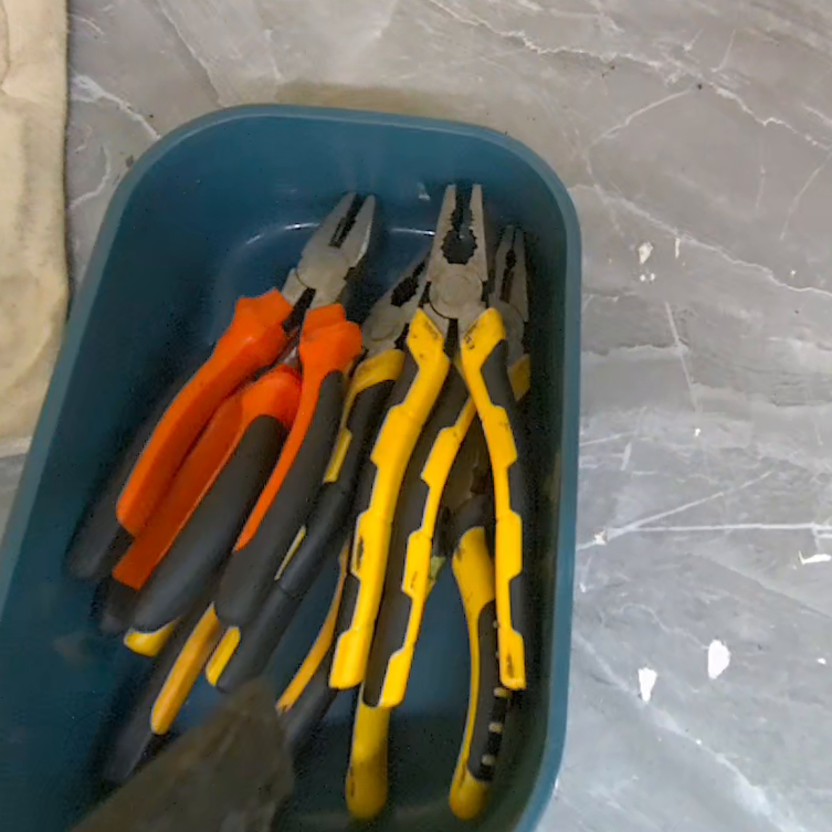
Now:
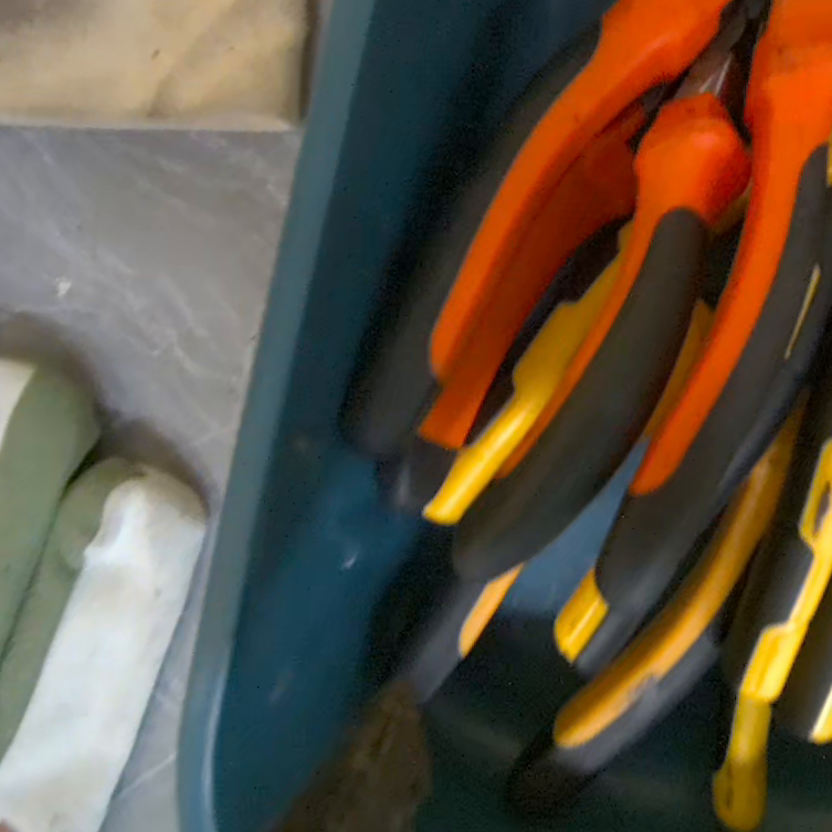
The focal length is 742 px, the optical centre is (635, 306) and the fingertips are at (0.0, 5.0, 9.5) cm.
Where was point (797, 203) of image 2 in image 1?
[321, 398]
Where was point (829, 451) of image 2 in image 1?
[361, 520]
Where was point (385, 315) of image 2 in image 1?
[90, 505]
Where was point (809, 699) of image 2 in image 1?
[377, 675]
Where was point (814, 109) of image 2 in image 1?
[326, 355]
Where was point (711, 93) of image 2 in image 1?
[280, 362]
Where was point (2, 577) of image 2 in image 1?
out of view
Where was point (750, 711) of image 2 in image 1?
[362, 721]
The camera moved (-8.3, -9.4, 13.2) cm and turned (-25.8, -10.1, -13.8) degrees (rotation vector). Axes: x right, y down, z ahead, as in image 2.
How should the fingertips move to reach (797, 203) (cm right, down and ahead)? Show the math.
In image 1: (321, 398)
Lens distortion: small
Corrected for the turn = (321, 398) rotated by (25.8, 10.1, 13.8) degrees = (479, -4)
Parallax in x = 479 - 797 = -318 px
Pixels from centre = 479 - 635 = -156 px
Depth = (focal length * move right - pixels from centre * move ahead) / parallax = (742 * (-8.3) - (-156) * 13.2) / (-318) = (-6158.6 - (-2059.2)) / (-318) = -4099.4 / (-318) = 12.9 cm
Right of the camera = (x - centre x) * depth / focal length = (797 - 635) * 12.9 / 742 = 2.8 cm
Down from the camera = (y - centre y) * depth / focal length = (203 - 306) * 12.9 / 742 = -1.8 cm
Offset = (right, down, depth) - fingertips = (2.8, -1.8, 12.9) - (0.0, 5.0, 9.5) = (2.8, -6.8, 3.4) cm
Would closing now pinch that exact spot? no
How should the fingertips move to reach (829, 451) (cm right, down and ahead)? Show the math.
In image 1: (361, 520)
Lens distortion: small
Corrected for the turn = (361, 520) rotated by (25.8, 10.1, 13.8) degrees = (504, 127)
Parallax in x = 504 - 829 = -325 px
Pixels from centre = 504 - 635 = -131 px
Depth = (focal length * move right - pixels from centre * move ahead) / parallax = (742 * (-8.3) - (-131) * 13.2) / (-325) = (-6158.6 - (-1729.2)) / (-325) = -4429.4 / (-325) = 13.6 cm
Right of the camera ~ 3.6 cm
Down from the camera ~ 2.5 cm
Offset = (right, down, depth) - fingertips = (3.6, 2.5, 13.6) - (0.0, 5.0, 9.5) = (3.6, -2.5, 4.1) cm
Would closing now pinch that exact spot? no
